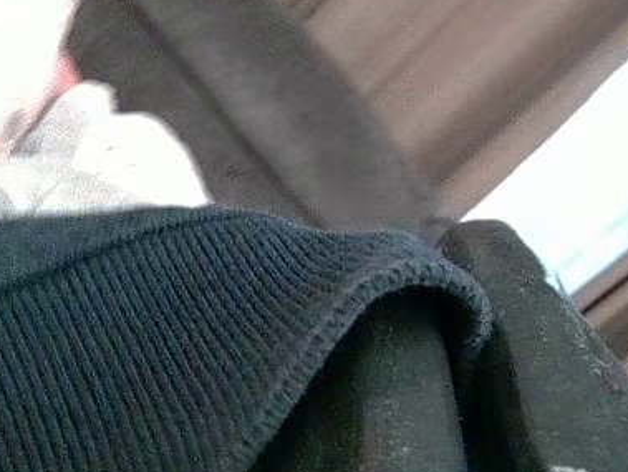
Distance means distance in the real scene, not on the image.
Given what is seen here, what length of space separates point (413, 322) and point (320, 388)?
12mm

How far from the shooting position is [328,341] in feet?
0.210

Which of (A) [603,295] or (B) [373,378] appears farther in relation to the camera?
(A) [603,295]

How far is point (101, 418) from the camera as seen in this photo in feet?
0.222

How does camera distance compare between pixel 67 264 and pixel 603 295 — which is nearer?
pixel 67 264

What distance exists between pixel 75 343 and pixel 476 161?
112.0cm

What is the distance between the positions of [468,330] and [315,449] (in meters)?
0.020

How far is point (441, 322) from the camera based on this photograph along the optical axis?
0.229 ft

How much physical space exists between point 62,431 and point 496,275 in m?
0.050

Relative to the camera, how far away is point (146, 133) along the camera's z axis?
0.836 metres

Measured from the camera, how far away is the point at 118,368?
0.070 m

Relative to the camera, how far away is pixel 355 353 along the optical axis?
6.6cm

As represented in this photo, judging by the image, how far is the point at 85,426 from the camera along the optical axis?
68mm

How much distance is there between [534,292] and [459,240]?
19 millimetres

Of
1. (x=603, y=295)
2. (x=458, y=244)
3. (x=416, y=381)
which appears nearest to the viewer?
(x=416, y=381)

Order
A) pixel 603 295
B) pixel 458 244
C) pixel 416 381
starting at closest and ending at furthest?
pixel 416 381 → pixel 458 244 → pixel 603 295

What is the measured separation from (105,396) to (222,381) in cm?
1.3

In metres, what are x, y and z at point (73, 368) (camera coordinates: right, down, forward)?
(-0.025, 0.014, 0.071)

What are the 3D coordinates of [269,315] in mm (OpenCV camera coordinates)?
(-5, 8, 69)

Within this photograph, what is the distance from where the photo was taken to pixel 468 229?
0.095m

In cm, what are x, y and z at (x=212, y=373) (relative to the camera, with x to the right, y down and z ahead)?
(-1.0, 1.4, 6.7)

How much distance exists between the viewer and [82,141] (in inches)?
31.48

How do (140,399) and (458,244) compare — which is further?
(458,244)
